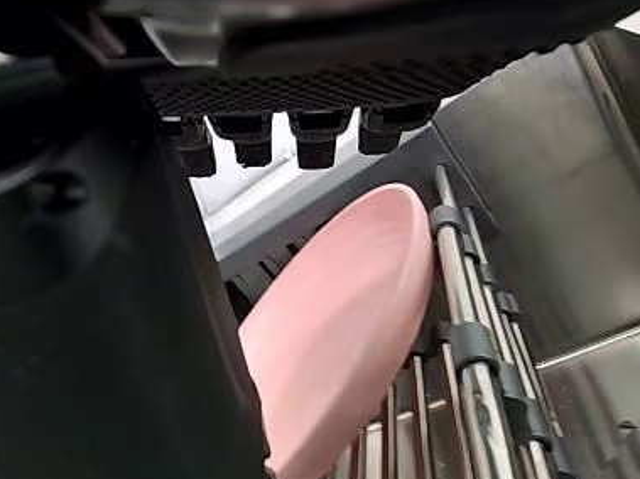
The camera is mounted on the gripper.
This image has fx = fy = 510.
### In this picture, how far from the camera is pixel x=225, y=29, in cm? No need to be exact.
5 centimeters.

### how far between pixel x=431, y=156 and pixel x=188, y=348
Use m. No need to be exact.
Looks like 0.27 meters.

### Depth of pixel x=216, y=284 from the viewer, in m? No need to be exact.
Looks like 0.07 meters.

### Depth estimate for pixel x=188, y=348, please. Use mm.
I'd estimate 59 millimeters.

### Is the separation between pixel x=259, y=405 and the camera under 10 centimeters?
Yes.

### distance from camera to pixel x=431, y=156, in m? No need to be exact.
I'd estimate 0.31 meters.

